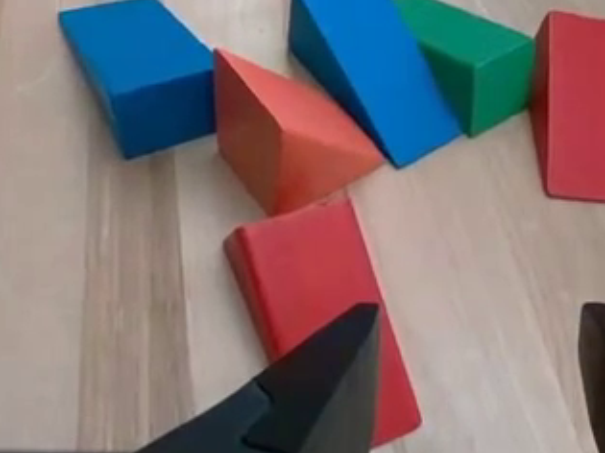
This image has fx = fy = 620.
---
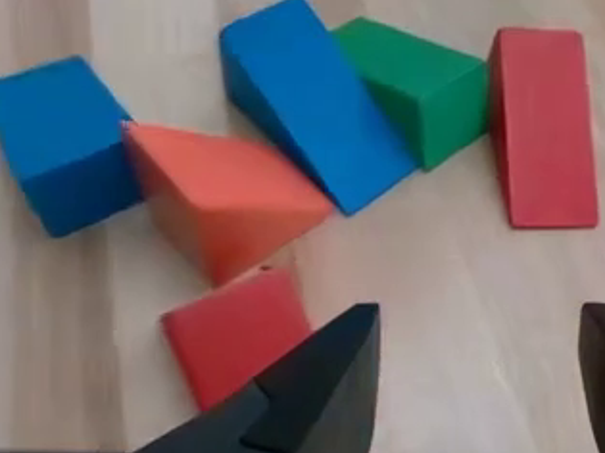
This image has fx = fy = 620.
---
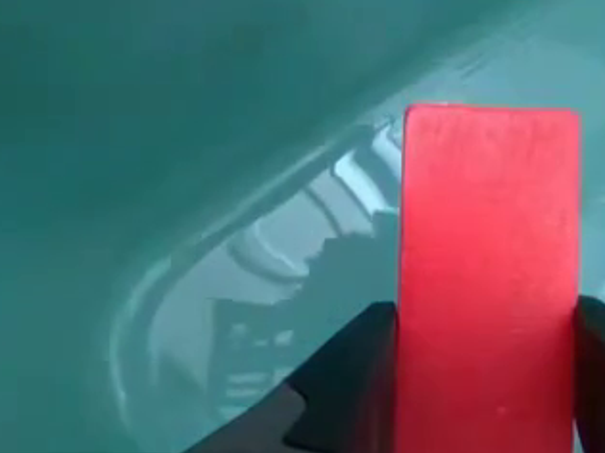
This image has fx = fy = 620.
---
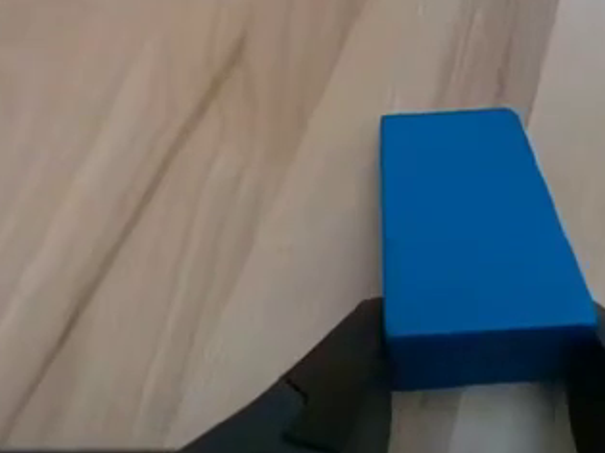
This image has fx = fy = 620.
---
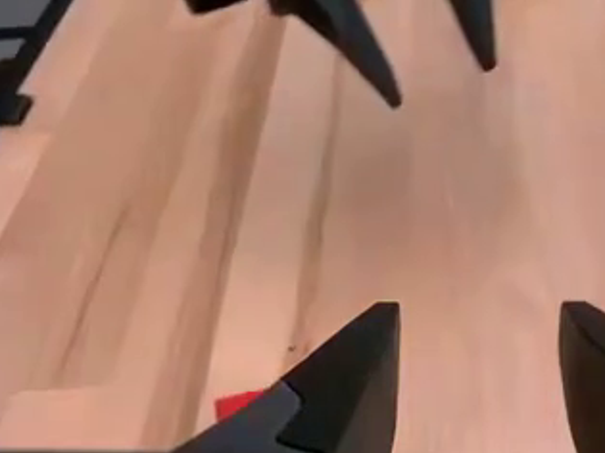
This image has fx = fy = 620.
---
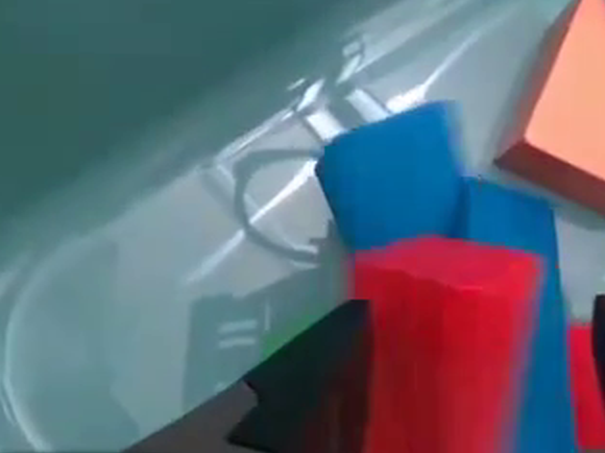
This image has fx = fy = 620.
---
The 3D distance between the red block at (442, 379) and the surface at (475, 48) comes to 9.9 centimeters.
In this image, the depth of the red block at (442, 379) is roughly 8.9 centimeters.
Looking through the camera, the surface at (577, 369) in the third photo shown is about 9.0 centimeters away.
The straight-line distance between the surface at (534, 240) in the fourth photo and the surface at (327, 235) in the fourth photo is 4.3 centimeters.
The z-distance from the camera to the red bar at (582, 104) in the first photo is 19.3 centimeters.
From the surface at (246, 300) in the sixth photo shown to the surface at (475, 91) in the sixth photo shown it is 7.8 centimeters.
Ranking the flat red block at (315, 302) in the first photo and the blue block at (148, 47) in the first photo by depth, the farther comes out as the blue block.
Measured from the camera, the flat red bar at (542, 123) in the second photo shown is 18.3 centimeters away.
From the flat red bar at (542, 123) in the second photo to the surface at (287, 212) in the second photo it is 8.4 centimeters.
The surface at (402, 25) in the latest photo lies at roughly 15.7 centimeters from the camera.
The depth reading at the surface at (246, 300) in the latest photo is 16.0 centimeters.
